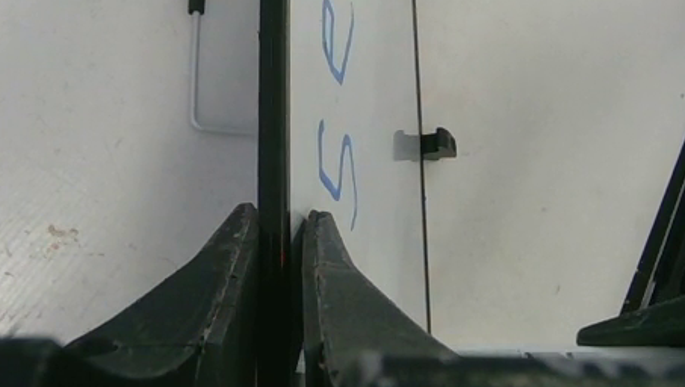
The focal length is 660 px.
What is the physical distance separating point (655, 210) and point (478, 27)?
20.5 centimetres

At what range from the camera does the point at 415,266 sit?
0.424 m

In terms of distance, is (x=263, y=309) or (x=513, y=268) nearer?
(x=263, y=309)

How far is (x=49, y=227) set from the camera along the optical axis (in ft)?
1.123

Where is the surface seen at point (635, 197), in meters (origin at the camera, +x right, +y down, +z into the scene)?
(0.230, 0.002, 0.527)

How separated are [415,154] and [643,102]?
236 millimetres

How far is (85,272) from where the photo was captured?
347 mm

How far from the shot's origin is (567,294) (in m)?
0.482

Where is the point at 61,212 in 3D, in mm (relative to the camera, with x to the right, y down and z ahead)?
(-152, 10, 346)

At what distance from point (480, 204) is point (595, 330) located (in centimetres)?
24.0

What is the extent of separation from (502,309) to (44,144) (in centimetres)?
31.0

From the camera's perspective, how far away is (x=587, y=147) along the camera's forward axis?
1.688ft

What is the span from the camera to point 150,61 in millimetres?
378

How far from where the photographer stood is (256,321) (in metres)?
0.109

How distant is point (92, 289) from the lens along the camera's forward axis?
1.140 feet

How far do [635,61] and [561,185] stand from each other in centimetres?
14.5

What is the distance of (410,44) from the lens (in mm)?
452

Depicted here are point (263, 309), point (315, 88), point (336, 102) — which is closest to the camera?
point (263, 309)

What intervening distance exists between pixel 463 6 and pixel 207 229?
0.256m

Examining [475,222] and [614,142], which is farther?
[614,142]

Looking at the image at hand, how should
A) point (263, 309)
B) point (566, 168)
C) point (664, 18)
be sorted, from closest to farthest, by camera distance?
point (263, 309)
point (566, 168)
point (664, 18)

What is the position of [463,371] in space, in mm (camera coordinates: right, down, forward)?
(6, 9, 34)
